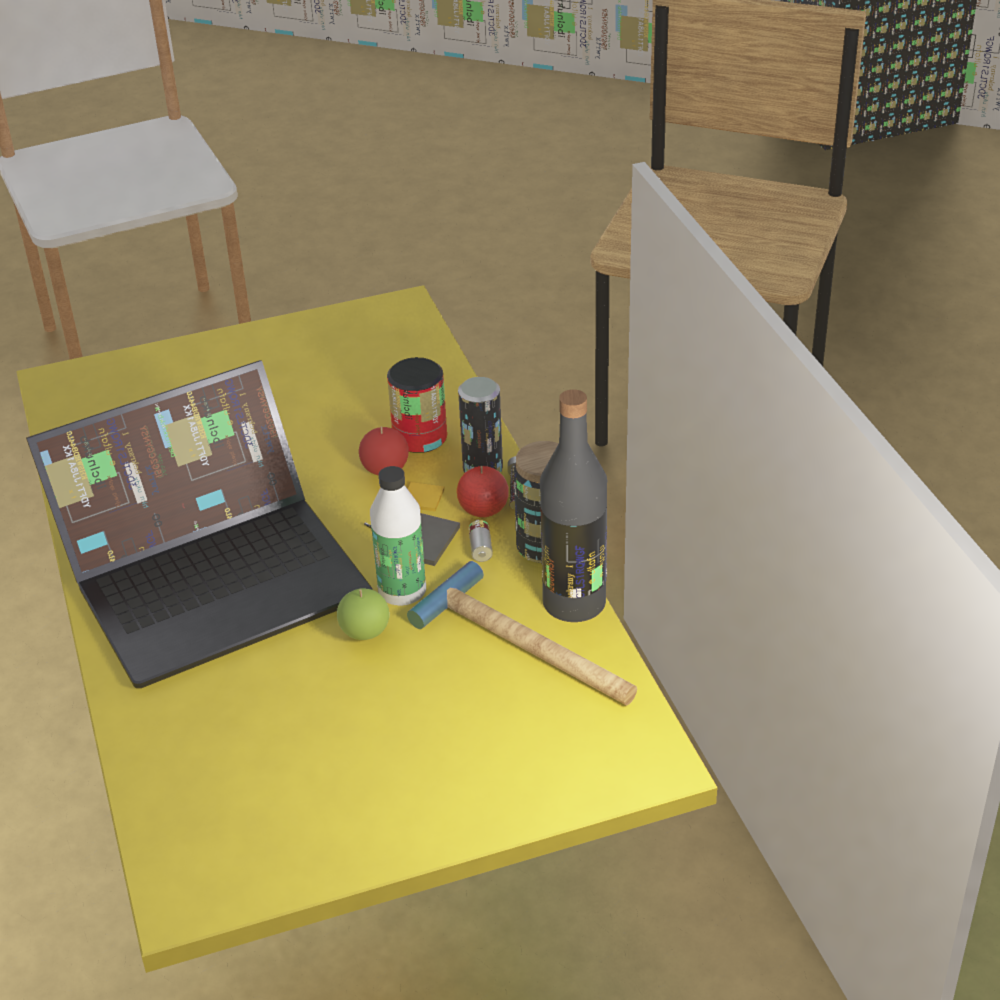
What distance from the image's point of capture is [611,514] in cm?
344.2

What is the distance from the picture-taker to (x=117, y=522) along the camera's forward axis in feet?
6.837

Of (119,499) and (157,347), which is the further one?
(157,347)

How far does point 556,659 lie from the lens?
76.05 inches

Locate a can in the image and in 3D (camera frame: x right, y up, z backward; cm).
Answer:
(480,423), at (-2.5, 9.7, -215.4)

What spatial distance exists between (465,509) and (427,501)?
0.064 metres

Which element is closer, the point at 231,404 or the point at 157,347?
the point at 231,404

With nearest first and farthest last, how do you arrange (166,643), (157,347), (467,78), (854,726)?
(166,643) < (854,726) < (157,347) < (467,78)

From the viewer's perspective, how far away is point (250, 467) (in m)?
2.147

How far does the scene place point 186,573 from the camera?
207.6 cm

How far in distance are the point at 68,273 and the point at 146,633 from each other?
2437 mm

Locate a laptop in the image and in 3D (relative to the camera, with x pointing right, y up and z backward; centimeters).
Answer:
[190, 524], at (-38.7, -3.1, -212.2)

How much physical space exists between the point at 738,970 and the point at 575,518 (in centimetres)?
102.4

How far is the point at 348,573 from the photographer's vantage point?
6.785ft

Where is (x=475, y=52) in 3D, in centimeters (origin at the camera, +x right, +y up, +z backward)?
(-7.3, 134.2, -508.5)

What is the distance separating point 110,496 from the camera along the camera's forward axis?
2.077m

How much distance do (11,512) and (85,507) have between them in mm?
1530

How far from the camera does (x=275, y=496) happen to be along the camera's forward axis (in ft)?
7.101

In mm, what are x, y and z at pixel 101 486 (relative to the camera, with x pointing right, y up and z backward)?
(-487, 16, -2072)
